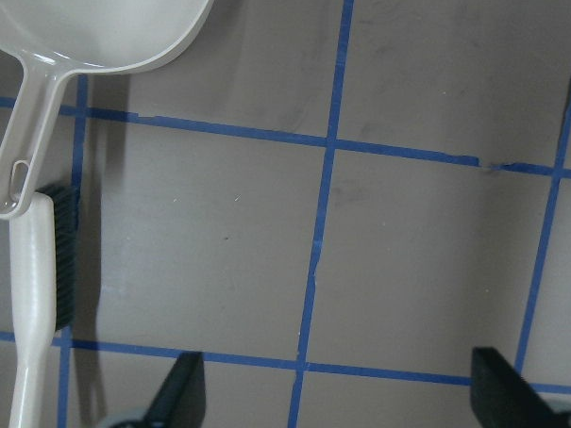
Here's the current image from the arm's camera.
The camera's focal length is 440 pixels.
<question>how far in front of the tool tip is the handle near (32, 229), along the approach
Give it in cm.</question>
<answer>22.8</answer>
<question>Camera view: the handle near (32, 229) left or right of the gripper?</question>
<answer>left</answer>
